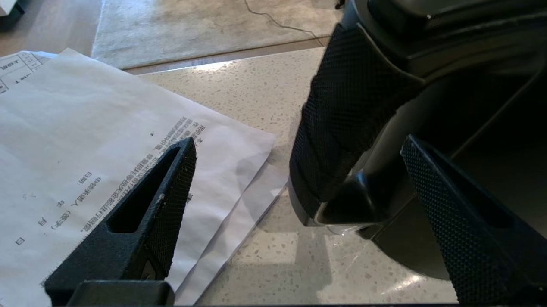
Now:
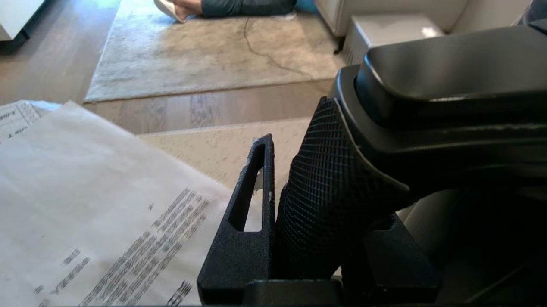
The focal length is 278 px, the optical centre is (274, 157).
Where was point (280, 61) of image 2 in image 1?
[280, 20]
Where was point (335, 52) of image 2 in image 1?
[337, 6]
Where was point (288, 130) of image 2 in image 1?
[279, 63]
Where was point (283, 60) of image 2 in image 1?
[283, 19]
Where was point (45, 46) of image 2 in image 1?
[41, 20]
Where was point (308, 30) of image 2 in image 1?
out of view
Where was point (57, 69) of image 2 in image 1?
[56, 43]
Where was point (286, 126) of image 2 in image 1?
[277, 58]
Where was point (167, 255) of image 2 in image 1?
hidden
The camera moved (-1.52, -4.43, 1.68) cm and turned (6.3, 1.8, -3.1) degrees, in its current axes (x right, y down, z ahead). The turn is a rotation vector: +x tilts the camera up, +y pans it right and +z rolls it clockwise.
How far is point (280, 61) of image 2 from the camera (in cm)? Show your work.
In image 1: (280, 20)
Lens distortion: small
Corrected for the turn = (280, 20) rotated by (-6.3, -1.8, 3.1) degrees = (277, 56)
Disparity in y = 56 - 61 = -5 px, too small to triangulate
Depth: about 179.2 cm
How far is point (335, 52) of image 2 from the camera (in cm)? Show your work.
In image 1: (337, 6)
Lens distortion: small
Corrected for the turn = (337, 6) rotated by (-6.3, -1.8, 3.1) degrees = (332, 47)
Disparity in y = 47 - 52 = -5 px, too small to triangulate
Depth: about 186.4 cm
